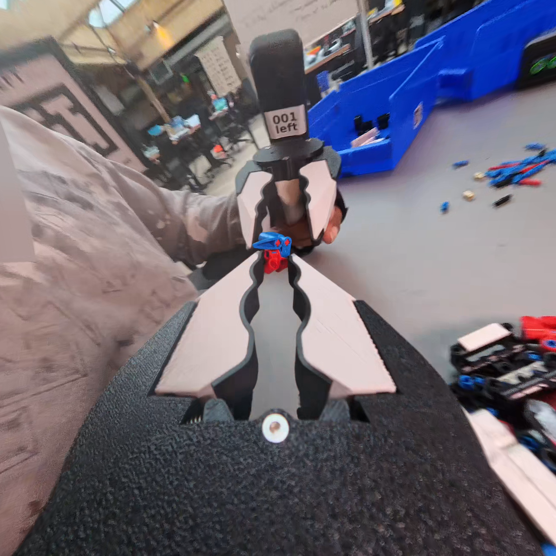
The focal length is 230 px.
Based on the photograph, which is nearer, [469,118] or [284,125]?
[284,125]

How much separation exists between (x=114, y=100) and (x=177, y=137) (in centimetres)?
227.5

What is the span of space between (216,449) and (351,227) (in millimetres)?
317

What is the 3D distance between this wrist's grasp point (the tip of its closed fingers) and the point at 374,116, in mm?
605

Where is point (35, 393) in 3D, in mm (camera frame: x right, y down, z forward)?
(-161, 77, 155)

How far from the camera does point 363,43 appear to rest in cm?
311.0

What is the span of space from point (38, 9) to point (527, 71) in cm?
608.0

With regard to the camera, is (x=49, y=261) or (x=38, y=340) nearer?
(x=38, y=340)

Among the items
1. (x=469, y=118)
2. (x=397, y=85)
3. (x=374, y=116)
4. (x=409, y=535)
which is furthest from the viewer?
(x=374, y=116)

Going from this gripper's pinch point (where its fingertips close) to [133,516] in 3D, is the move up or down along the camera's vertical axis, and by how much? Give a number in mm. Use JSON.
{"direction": "down", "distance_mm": 55}

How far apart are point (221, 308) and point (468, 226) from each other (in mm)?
268

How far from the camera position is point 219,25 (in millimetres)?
4294

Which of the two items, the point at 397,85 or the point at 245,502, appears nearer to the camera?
the point at 245,502

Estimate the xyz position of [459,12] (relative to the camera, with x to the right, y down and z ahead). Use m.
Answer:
(1.916, -2.807, 2.467)

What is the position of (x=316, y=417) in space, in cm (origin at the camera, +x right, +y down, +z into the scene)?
(2.9, 10.3, 17.3)

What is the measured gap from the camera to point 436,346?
17.4 centimetres

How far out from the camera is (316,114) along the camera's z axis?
1.680ft

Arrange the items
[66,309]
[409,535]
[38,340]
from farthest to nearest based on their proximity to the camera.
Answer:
[66,309] > [38,340] > [409,535]

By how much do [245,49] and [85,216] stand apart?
7.852 ft

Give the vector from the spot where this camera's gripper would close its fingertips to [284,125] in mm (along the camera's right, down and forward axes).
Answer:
(7, -142, 87)

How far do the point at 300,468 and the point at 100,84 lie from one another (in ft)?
22.01

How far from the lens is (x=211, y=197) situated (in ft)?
1.33

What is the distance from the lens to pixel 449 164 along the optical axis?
324 mm

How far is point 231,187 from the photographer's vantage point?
3.46m

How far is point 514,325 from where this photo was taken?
16.1 cm

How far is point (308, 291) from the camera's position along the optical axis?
10.1 centimetres

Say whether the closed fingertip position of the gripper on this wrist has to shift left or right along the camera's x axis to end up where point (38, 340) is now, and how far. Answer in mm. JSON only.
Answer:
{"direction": "left", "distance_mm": 171}
